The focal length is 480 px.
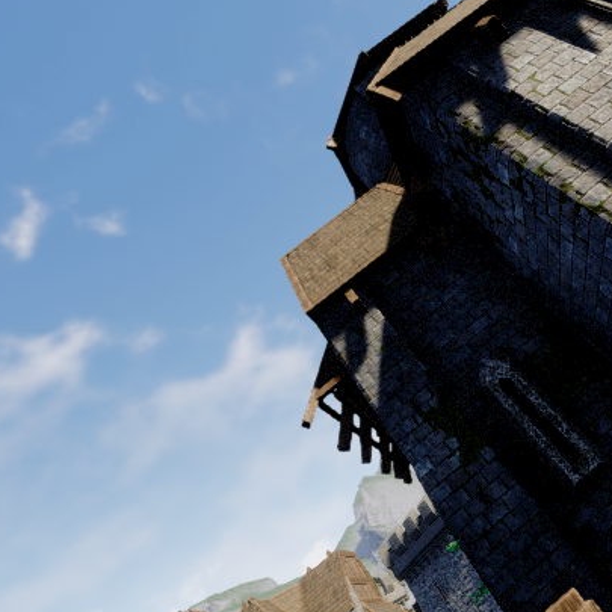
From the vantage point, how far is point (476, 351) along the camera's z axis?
733 centimetres

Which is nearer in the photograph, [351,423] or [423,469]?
[423,469]

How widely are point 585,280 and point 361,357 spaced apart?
355cm

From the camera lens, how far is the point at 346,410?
915 cm

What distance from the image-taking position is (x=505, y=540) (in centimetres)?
607

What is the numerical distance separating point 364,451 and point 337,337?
9.18ft

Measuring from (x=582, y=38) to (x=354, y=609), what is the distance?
30.3m

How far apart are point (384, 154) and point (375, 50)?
9.28 ft

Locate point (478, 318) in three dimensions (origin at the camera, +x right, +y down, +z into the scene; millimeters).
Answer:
(2748, 156, 7534)

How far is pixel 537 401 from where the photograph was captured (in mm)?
6608

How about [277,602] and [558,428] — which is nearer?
[558,428]

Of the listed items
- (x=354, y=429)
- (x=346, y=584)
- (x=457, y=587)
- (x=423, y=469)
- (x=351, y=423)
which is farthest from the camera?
(x=457, y=587)

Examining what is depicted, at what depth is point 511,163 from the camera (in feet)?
16.7

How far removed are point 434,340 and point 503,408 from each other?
4.74ft

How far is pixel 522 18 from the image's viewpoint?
19.2 feet

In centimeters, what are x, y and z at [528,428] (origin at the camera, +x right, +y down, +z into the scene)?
(300, 159, 653)

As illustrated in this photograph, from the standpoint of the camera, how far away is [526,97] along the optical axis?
5.00 m

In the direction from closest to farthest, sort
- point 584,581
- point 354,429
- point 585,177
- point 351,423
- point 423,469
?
point 585,177 < point 584,581 < point 423,469 < point 351,423 < point 354,429

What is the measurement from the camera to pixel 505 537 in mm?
6084

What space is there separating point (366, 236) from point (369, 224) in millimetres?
630

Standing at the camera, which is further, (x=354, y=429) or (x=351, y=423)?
(x=354, y=429)

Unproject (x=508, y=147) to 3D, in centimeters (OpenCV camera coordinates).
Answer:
(229, -179, 508)

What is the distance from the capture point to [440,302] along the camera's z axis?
25.9ft
